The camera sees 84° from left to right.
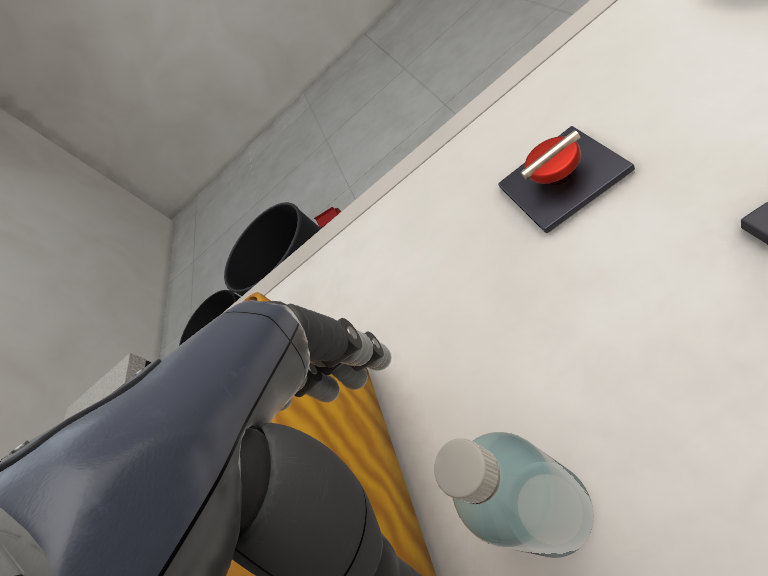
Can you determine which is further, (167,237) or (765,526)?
(167,237)

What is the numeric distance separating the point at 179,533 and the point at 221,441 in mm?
18

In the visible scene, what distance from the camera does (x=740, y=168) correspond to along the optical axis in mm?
341

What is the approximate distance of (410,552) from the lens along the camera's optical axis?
308 mm

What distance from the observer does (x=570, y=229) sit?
40.4 cm

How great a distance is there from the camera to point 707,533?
0.25m

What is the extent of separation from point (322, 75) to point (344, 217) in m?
2.96

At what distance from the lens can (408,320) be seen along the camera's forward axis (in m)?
0.47

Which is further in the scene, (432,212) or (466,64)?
(466,64)

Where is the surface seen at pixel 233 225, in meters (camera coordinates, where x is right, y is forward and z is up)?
(-0.970, 2.770, 0.403)

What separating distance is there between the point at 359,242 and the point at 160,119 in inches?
123.82

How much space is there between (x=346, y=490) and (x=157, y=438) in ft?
0.15

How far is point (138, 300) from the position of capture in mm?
2605

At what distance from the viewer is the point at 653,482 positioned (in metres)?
0.28

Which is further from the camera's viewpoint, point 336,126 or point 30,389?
point 336,126

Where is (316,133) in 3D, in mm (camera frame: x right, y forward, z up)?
(-428, 2723, 979)

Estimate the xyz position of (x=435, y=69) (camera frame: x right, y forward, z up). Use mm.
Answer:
(269, 2242, 1139)

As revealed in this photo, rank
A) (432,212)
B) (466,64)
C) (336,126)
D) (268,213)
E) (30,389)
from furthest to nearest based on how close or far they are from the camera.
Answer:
(336,126) → (466,64) → (30,389) → (268,213) → (432,212)

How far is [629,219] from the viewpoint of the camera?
14.75 inches

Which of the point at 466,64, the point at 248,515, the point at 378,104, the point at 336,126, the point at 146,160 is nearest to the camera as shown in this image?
the point at 248,515

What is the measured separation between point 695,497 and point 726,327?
0.377 ft

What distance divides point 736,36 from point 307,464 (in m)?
0.54

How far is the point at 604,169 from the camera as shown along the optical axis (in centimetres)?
40.6
